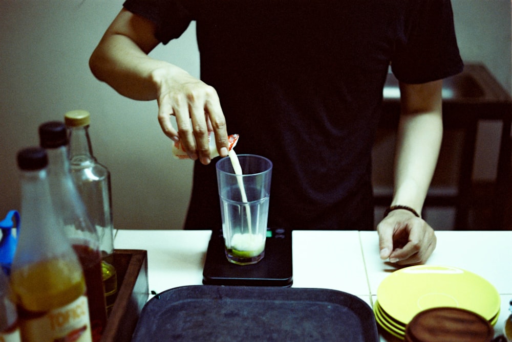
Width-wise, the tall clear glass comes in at 6.8 centimetres.
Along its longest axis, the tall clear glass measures 16.2 centimetres.
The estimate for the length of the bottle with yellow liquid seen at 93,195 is 26.8 centimetres.
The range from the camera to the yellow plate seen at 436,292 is 110.8 centimetres.
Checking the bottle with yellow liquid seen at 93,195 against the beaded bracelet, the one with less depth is the bottle with yellow liquid.
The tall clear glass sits 116.5 centimetres from the camera.
